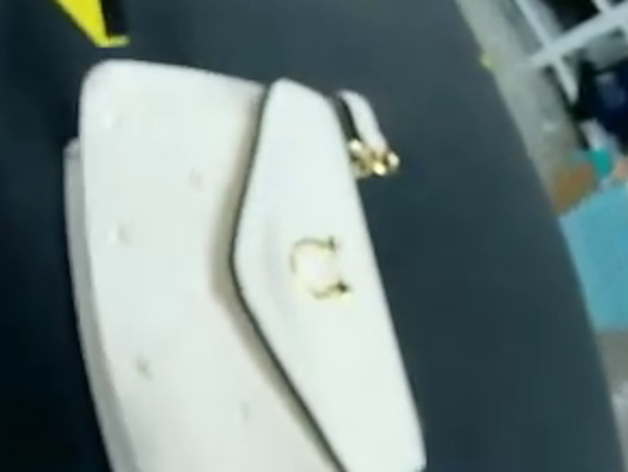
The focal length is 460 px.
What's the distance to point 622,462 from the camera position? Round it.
Around 38 centimetres
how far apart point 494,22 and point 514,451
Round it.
Around 282 centimetres
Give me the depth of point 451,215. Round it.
Around 34 centimetres
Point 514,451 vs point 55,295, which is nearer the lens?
Point 55,295
